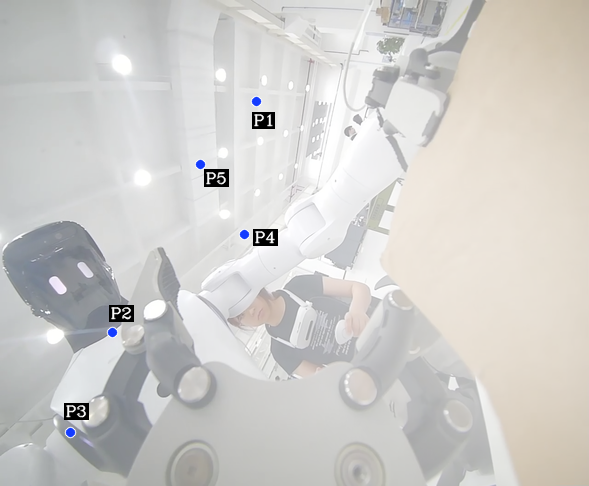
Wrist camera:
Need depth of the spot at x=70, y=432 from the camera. 0.28 metres
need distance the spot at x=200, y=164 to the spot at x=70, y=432 4.62 metres
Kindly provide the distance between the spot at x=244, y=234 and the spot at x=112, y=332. 5.87 metres
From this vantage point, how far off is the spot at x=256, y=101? 5.08 metres
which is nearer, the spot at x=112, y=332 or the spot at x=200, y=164 The spot at x=112, y=332
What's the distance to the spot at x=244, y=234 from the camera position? 6.17 metres
